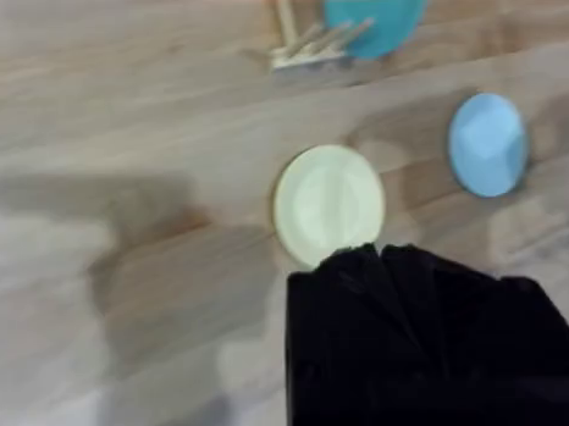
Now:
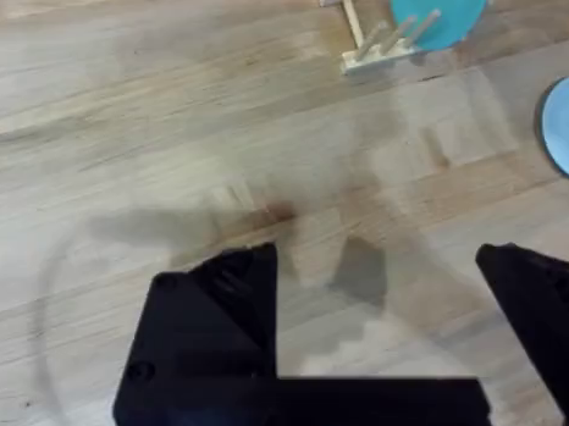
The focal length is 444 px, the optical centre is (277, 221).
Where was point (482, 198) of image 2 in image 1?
[393, 206]
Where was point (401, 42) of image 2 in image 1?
[333, 45]
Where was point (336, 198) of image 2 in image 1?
[256, 202]
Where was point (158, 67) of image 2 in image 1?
[60, 44]
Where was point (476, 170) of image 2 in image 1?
[390, 179]
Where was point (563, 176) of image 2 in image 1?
[463, 188]
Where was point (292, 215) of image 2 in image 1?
[207, 222]
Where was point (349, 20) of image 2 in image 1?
[281, 14]
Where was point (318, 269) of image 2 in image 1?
[234, 275]
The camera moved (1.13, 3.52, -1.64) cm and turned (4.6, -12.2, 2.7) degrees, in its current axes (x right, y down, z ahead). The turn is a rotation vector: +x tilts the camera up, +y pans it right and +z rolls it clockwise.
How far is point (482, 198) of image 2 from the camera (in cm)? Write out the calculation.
Match in image 1: (393, 206)
Lens distortion: small
With the camera's turn undone = (393, 206) rotated by (-4.6, 12.2, -2.7) degrees = (502, 234)
Shift in y = 234 − 198 = 36 px
Pixels from centre = 234 − 221 = 13 px
Depth = (focal length × move down − pixels from centre × move ahead) ÷ shift = (444 × 3.52 − 13 × (-1.64)) ÷ 36 = (1562.88 − (-21.32)) ÷ 36 = 1584.2 ÷ 36 = 44.0 cm
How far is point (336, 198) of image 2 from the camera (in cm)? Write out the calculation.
Match in image 1: (256, 202)
Lens distortion: small
With the camera's turn undone = (256, 202) rotated by (-4.6, 12.2, -2.7) degrees = (351, 237)
Shift in y = 237 − 198 = 39 px
Pixels from centre = 237 − 221 = 16 px
Depth = (focal length × move down − pixels from centre × move ahead) ÷ shift = (444 × 3.52 − 16 × (-1.64)) ÷ 39 = (1562.88 − (-26.24)) ÷ 39 = 1589.12 ÷ 39 = 40.7 cm
